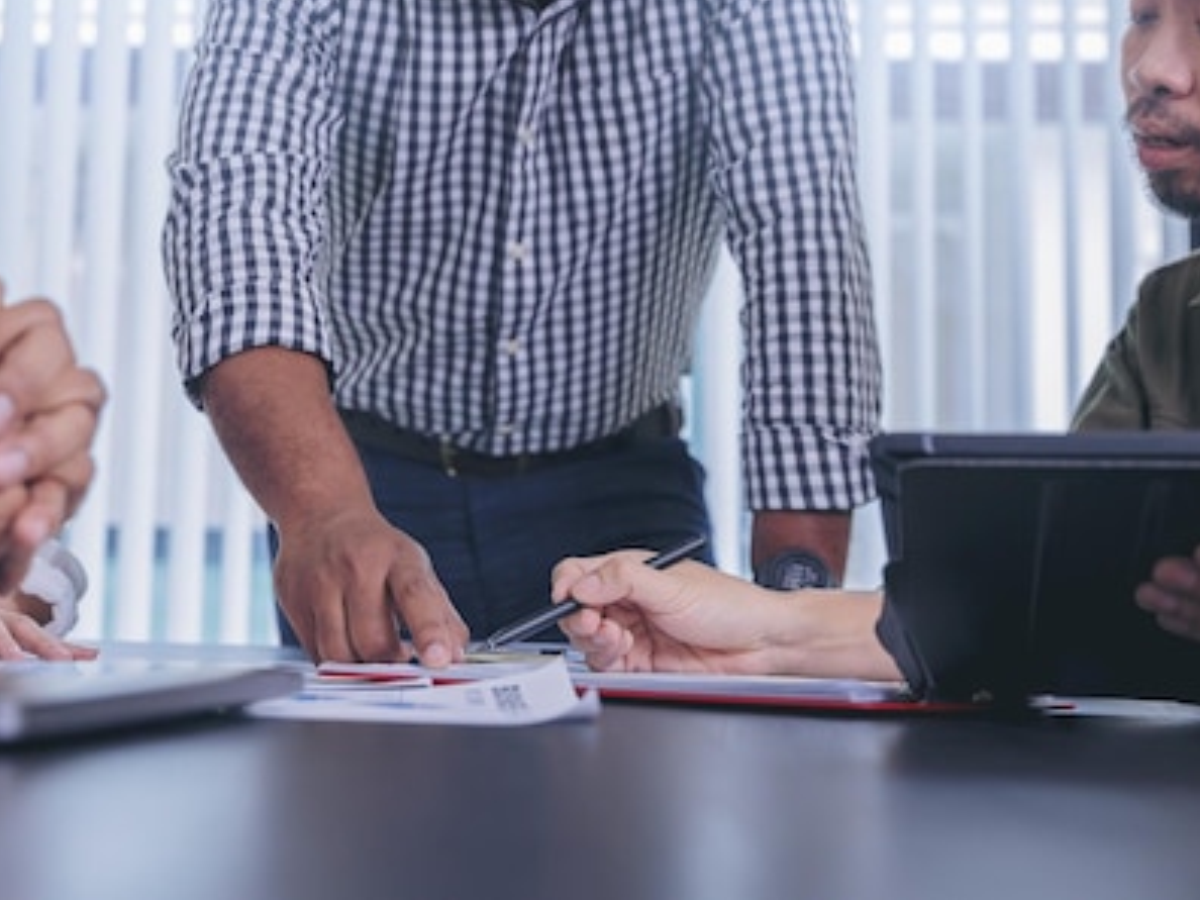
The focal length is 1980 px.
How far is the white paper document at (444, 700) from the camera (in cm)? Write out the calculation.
Endpoints: (250, 713), (591, 691)
Actual span ~ 13.5 cm
Apparent span = sqrt((591 - 250)**2 + (713 - 691)**2) = 342 px
Distance = focal length * actual span / apparent span = 1980 * 13.5 / 342 = 78.2 cm
